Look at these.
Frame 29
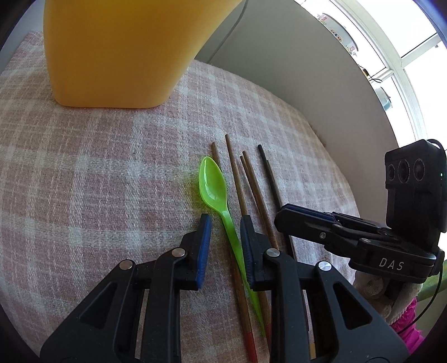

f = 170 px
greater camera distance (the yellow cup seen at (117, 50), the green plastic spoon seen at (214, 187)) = The green plastic spoon
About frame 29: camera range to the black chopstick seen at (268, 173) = 18 cm
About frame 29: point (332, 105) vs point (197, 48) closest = Point (197, 48)
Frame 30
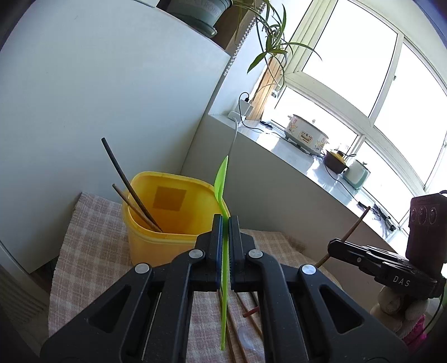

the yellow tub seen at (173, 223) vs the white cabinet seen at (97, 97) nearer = The white cabinet
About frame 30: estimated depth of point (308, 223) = 47 cm
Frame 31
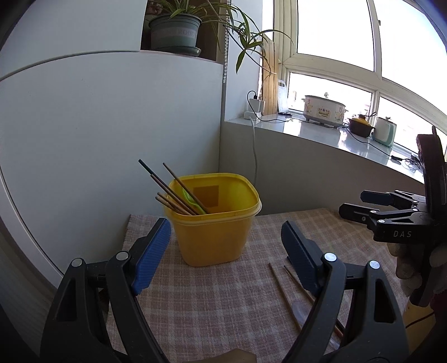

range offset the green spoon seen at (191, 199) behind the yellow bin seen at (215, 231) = 7 cm
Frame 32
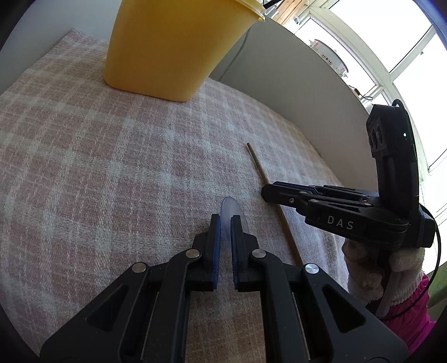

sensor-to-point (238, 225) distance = 11 cm
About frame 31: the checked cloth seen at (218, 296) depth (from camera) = 23 cm
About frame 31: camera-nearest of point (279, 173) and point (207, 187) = Point (207, 187)
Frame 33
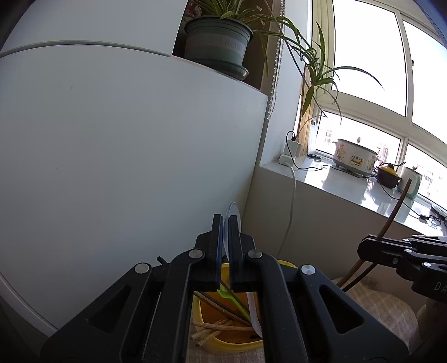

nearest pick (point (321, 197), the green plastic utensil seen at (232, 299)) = The green plastic utensil seen at (232, 299)
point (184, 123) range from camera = 24 cm
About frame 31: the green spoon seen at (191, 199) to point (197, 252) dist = 9 cm
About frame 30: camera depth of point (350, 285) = 43 cm
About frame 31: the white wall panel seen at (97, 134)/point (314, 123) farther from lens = Point (314, 123)
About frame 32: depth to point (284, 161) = 26 cm
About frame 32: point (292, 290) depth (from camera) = 6 cm
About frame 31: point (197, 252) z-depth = 26 cm
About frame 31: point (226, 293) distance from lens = 24 cm
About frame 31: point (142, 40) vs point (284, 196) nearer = Point (142, 40)
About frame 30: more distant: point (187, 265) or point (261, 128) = Point (261, 128)
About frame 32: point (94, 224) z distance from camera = 8 cm
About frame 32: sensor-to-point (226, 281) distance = 11 cm
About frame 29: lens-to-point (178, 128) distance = 14 cm
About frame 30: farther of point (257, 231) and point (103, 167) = Point (257, 231)
